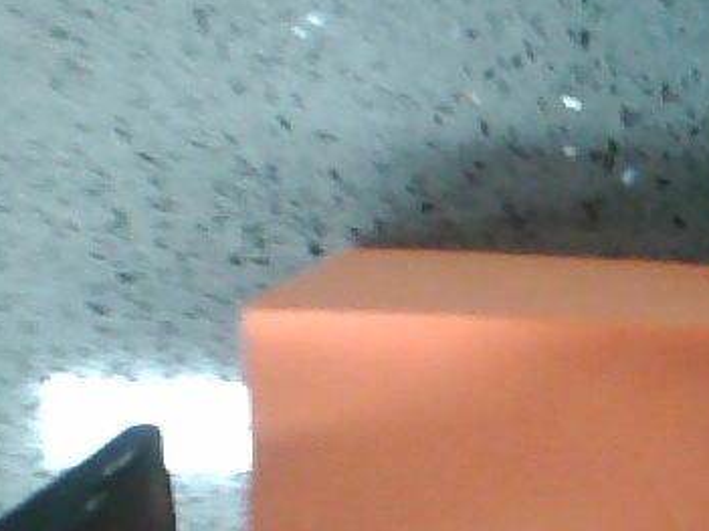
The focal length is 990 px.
| sideways and up-down TCP shift to the orange cube (centimetres; use signs: + is right and up) | (0.1, 1.0) |
